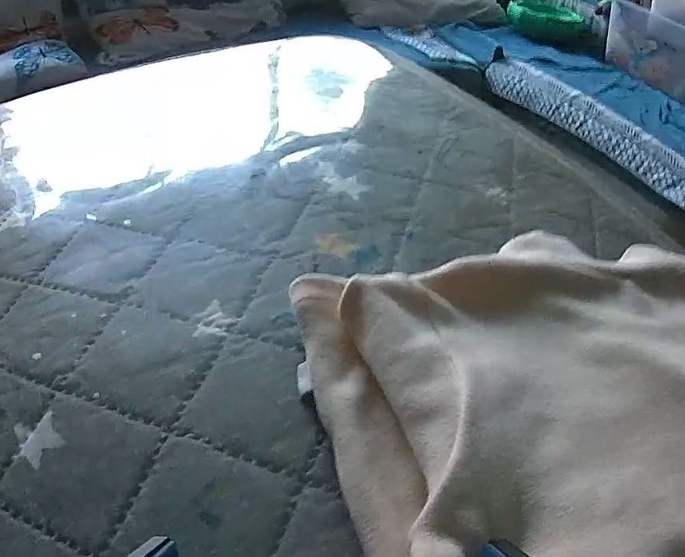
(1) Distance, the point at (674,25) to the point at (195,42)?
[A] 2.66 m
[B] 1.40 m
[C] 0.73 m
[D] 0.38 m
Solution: B
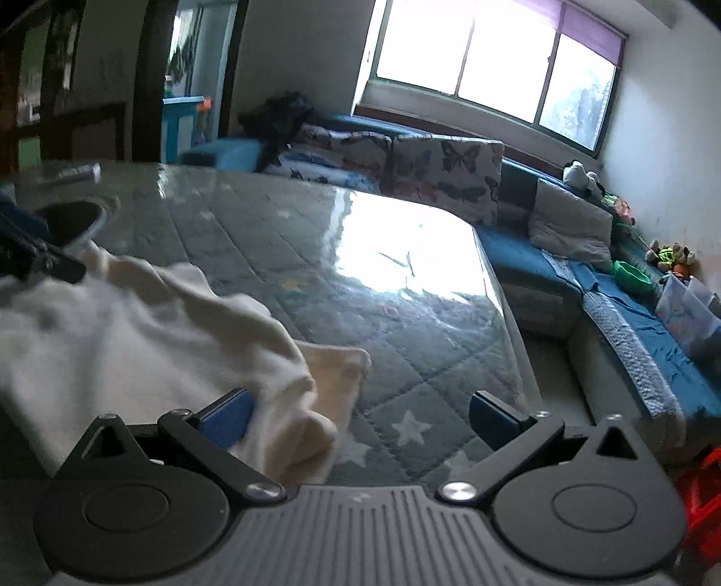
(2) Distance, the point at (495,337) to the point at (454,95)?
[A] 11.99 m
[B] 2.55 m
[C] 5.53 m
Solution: B
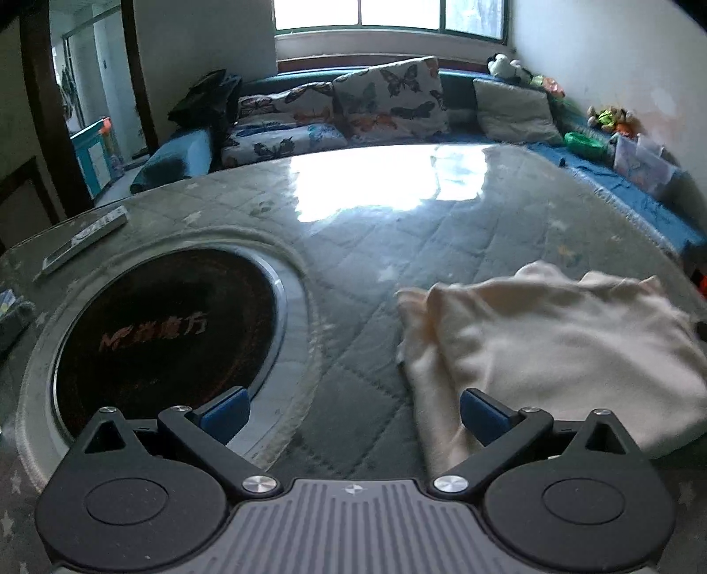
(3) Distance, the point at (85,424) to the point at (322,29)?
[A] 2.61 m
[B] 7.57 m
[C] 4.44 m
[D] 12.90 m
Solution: A
